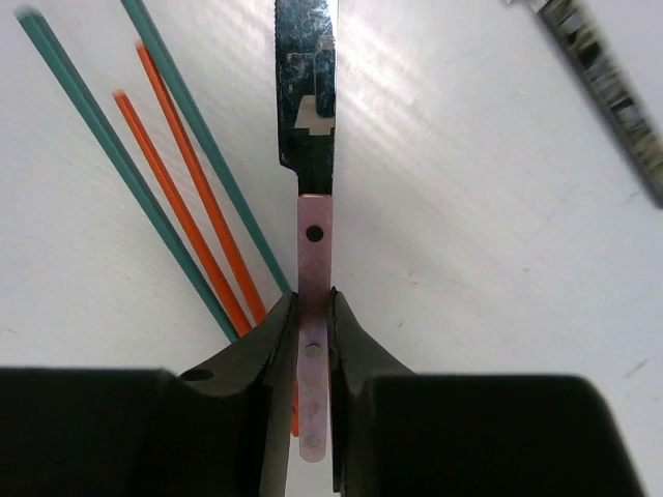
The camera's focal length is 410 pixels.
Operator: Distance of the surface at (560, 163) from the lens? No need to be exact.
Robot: Approximately 182 mm
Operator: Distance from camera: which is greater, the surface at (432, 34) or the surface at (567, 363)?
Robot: The surface at (567, 363)
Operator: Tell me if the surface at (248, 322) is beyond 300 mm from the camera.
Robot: No
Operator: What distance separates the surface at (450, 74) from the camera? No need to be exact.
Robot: Approximately 166 mm
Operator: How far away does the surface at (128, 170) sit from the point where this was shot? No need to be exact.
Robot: Approximately 170 mm
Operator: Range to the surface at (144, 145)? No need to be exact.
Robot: Approximately 166 mm
